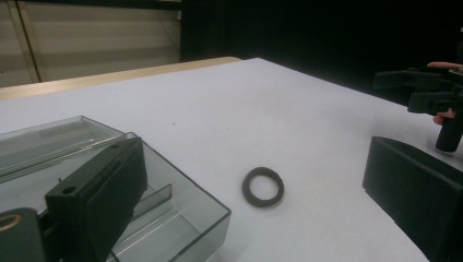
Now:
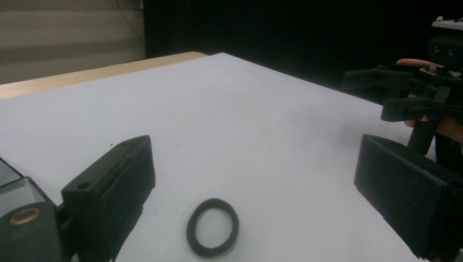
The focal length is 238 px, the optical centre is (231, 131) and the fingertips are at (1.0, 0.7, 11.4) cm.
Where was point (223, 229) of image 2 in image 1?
[271, 189]
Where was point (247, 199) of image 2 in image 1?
[289, 171]
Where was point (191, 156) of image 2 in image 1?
[240, 136]
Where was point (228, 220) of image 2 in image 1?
[275, 184]
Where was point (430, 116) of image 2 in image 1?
[455, 109]
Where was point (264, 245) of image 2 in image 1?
[306, 204]
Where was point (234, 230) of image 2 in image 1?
[280, 191]
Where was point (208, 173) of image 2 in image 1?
[255, 149]
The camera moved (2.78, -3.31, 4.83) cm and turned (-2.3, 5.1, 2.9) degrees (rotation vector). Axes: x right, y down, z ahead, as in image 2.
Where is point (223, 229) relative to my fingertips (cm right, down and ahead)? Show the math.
Same point in image 1: (271, 189)
Lens distortion: small
Without the rotation = (271, 189) rotated by (2.3, -5.1, -2.9) degrees = (252, 177)
Disparity in y = 177 - 229 = -52 px
Pixels from centre = 177 - 131 = 46 px
Depth = (focal length · move down - pixels from centre · move ahead) / disparity = (238 · (-3.31) - 46 · 4.83) / (-52) = (-787.78 - 222.18) / (-52) = -1009.96 / (-52) = 19.4 cm
Right of the camera = (x - centre x) · depth / focal length = (223 - 231) · 19.4 / 238 = -0.7 cm
Down from the camera = (y - centre y) · depth / focal length = (229 - 131) · 19.4 / 238 = 8.0 cm
Offset = (right, down, depth) - fingertips = (-0.7, 8.0, 19.4) - (1.0, 0.7, 11.4) = (-1.7, 7.3, 8.0) cm
Would the fingertips close on that exact spot? no
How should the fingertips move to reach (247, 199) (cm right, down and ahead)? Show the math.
Same point in image 1: (289, 171)
Lens distortion: small
Without the rotation = (289, 171) rotated by (2.3, -5.1, -2.9) degrees = (268, 158)
Disparity in y = 158 - 199 = -41 px
Pixels from centre = 158 - 131 = 27 px
Depth = (focal length · move down - pixels from centre · move ahead) / disparity = (238 · (-3.31) - 27 · 4.83) / (-41) = (-787.78 - 130.41) / (-41) = -918.19 / (-41) = 22.4 cm
Right of the camera = (x - centre x) · depth / focal length = (247 - 231) · 22.4 / 238 = 1.5 cm
Down from the camera = (y - centre y) · depth / focal length = (199 - 131) · 22.4 / 238 = 6.4 cm
Offset = (right, down, depth) - fingertips = (1.5, 6.4, 22.4) - (1.0, 0.7, 11.4) = (0.5, 5.7, 11.0) cm
Would the fingertips close on that exact spot? no
